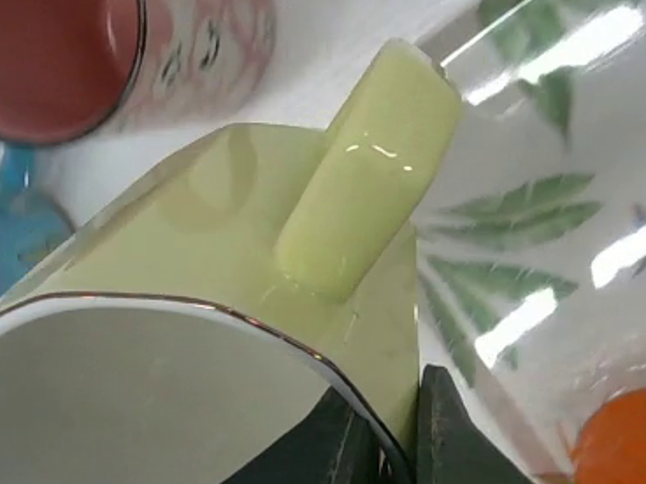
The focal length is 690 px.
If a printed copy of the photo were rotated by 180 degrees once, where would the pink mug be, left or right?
Right
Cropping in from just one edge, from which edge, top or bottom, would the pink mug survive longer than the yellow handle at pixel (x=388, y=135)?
Bottom
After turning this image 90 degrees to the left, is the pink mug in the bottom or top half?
Bottom
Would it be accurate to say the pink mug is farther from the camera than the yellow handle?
Yes
